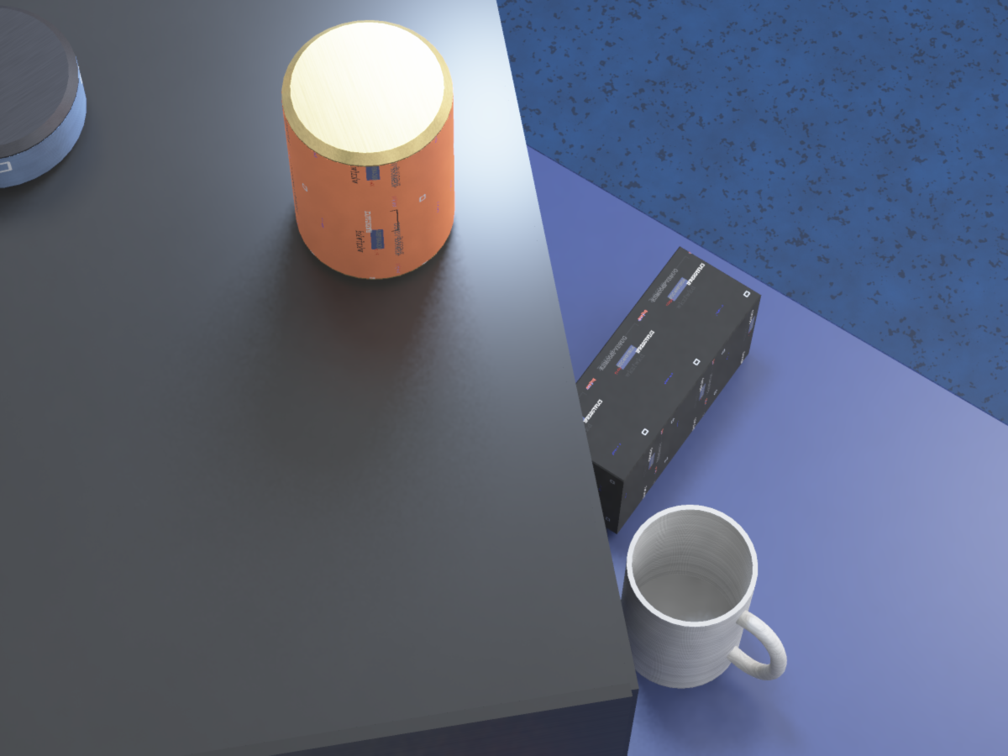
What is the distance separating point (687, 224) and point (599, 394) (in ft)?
3.17

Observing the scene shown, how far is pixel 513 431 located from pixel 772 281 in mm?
1420

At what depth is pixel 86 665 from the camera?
3.632 ft

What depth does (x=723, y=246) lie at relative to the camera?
2566 millimetres

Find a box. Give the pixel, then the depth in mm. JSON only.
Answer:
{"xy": [661, 376], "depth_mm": 1636}

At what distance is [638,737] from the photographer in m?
1.62

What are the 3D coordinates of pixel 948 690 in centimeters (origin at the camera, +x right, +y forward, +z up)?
(28.2, 163.6, -19.9)

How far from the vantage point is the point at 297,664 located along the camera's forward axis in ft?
3.64

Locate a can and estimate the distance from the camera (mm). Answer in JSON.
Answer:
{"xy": [370, 148], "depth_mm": 1094}

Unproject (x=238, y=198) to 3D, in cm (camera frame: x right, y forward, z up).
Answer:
(-12.5, 121.0, 8.4)

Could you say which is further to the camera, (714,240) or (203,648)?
(714,240)

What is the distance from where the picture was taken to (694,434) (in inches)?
67.46

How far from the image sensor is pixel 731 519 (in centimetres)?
156.7

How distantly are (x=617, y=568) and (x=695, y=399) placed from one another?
0.12 m

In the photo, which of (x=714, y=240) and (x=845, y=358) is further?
(x=714, y=240)

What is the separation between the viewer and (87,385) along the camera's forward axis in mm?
1166

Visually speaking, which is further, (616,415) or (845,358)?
(845,358)

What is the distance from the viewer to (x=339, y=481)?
3.761 feet

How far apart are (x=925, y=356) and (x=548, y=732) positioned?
145.2 centimetres
